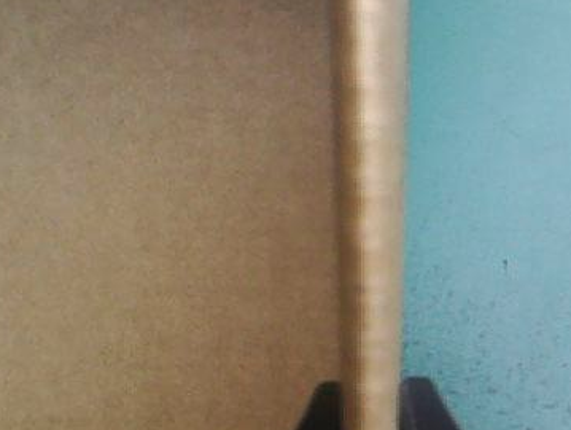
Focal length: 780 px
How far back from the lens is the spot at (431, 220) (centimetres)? Roughly 43.8 centimetres.
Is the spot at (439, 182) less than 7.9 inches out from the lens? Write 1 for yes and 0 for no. 0
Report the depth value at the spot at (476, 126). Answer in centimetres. Roughly 45.4 centimetres.
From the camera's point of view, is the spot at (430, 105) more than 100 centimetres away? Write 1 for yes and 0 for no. 0
